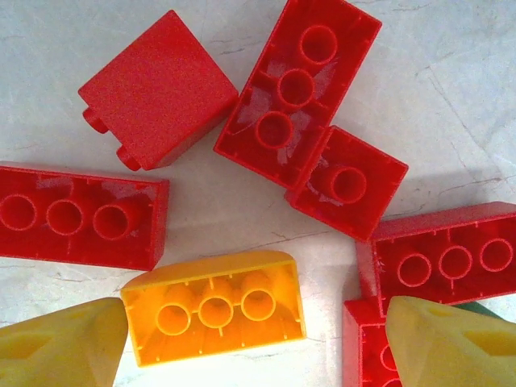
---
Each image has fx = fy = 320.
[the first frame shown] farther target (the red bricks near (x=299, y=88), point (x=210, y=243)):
Point (x=210, y=243).
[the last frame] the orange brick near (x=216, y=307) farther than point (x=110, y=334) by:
1.6 inches.
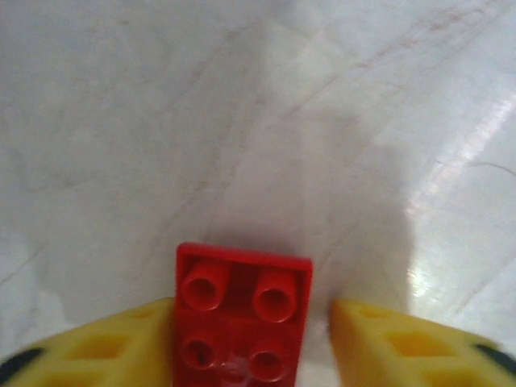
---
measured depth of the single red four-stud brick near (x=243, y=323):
3.0 inches.
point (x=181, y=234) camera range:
3.6 inches.
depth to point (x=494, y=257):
3.2 inches.
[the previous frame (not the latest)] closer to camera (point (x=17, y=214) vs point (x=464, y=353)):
Point (x=464, y=353).
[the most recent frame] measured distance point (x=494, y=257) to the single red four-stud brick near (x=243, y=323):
2.6 inches.
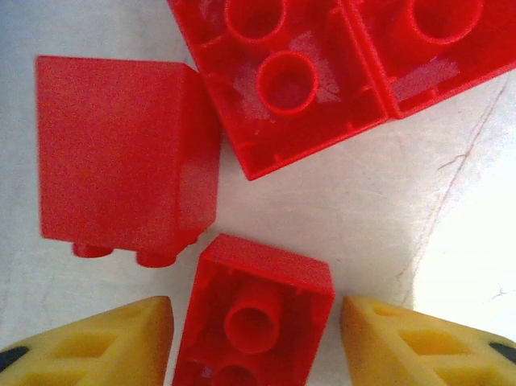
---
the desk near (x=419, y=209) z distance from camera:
3.4 inches.
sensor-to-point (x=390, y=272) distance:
3.5 inches.
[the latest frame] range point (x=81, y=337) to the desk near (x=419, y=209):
3.5 inches.
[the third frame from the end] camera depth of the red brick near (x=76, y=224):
4.6 inches.
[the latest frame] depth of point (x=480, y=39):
2.5 inches.
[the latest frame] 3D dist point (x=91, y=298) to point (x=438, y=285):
4.2 inches.
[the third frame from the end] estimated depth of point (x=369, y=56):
5.0 inches.
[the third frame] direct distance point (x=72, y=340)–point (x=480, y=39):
4.1 inches.
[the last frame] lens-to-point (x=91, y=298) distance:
4.1 inches.
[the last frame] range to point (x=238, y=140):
2.8 inches.
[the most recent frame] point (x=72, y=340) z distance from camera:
2.6 inches.
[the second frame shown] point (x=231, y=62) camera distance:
3.1 inches.
